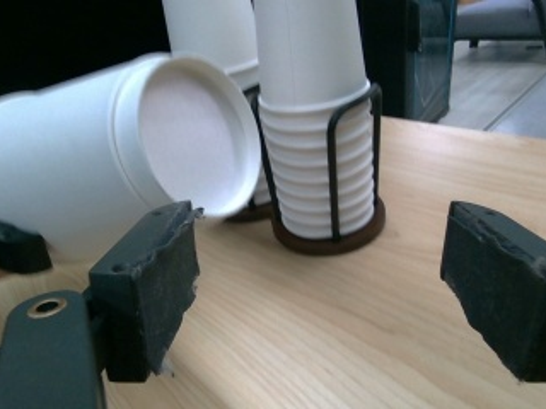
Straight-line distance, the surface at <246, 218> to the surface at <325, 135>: 146 mm.
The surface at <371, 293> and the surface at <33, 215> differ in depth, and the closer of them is the surface at <33, 215>.
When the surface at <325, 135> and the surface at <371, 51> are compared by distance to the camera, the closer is the surface at <325, 135>.
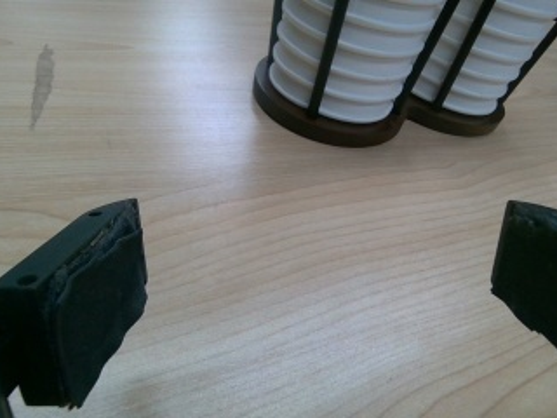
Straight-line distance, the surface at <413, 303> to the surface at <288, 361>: 63 mm.
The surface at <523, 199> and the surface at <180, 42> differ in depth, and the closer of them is the surface at <523, 199>.
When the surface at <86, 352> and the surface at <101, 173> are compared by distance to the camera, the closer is the surface at <86, 352>.
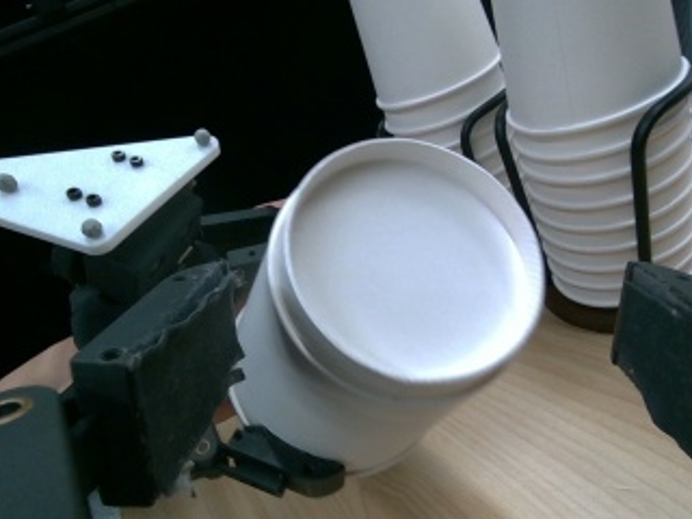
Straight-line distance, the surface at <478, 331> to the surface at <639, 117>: 159 mm.
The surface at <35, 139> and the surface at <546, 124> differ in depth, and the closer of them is the surface at <546, 124>.
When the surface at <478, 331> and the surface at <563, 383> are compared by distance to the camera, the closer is the surface at <478, 331>.
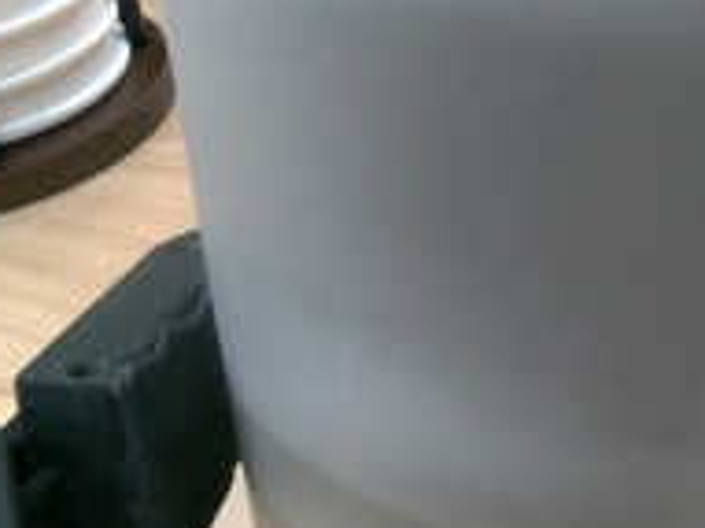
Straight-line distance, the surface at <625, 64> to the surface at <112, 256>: 181 mm.
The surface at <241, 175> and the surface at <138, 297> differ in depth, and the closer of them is the surface at <241, 175>.
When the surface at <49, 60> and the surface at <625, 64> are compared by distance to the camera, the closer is the surface at <625, 64>.
